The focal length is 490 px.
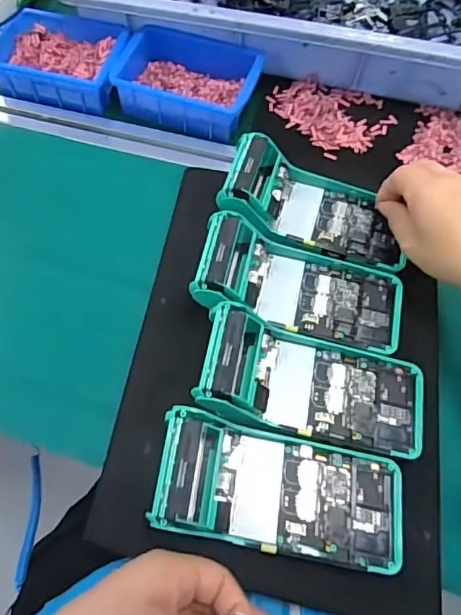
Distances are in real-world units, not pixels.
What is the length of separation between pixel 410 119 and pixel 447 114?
3.9 centimetres

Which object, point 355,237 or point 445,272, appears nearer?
point 445,272

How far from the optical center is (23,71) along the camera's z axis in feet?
1.601

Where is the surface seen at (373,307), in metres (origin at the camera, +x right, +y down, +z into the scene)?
(0.118, -0.004, 0.429)

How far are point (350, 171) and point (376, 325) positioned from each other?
0.166 m

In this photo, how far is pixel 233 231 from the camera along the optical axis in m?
0.386

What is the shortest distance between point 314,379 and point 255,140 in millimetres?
210

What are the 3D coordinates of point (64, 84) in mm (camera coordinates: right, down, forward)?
(-183, -245, 491)

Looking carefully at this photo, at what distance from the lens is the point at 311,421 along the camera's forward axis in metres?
0.392

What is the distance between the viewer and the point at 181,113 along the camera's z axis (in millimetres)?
491

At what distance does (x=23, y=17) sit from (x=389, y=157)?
1.415 feet

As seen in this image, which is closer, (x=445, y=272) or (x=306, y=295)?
(x=445, y=272)

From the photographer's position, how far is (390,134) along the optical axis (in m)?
0.519

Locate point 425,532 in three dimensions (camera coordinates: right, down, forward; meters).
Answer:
(0.134, 0.157, 0.380)

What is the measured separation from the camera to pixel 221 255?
0.378 metres

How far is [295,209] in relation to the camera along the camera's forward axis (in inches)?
18.15

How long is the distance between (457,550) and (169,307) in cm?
27.7

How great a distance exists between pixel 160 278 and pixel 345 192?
19.5cm

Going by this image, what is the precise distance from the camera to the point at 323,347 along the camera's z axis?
41.4 cm

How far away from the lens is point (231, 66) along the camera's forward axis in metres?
0.524
